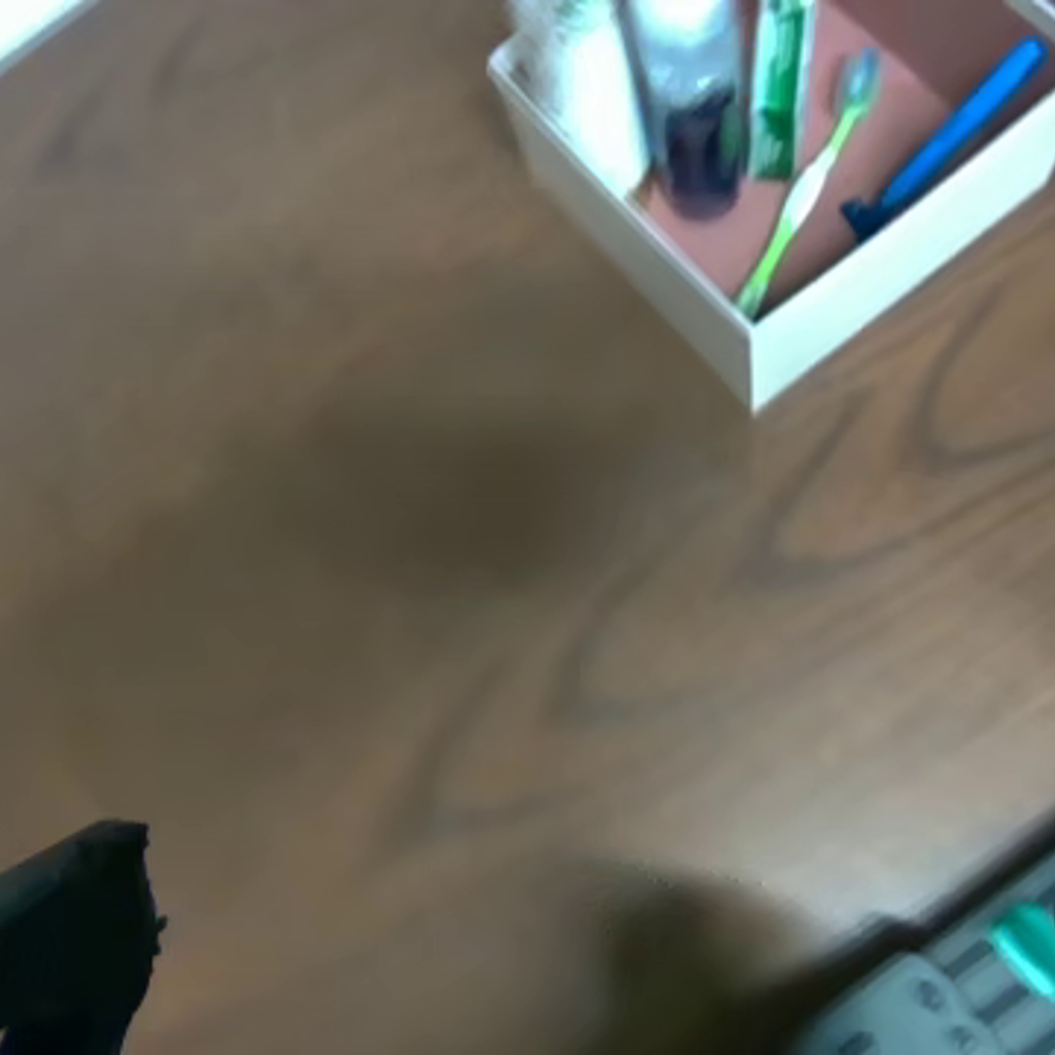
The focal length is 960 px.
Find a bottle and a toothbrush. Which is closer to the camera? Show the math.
Bottle: pixel (713, 142), depth ≈ 43.8 cm
Toothbrush: pixel (857, 86), depth ≈ 49.8 cm
Depths: 43.8 < 49.8
Closer: bottle
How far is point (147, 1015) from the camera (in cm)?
44.8
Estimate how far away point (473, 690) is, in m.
0.460
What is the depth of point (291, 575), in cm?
49.3
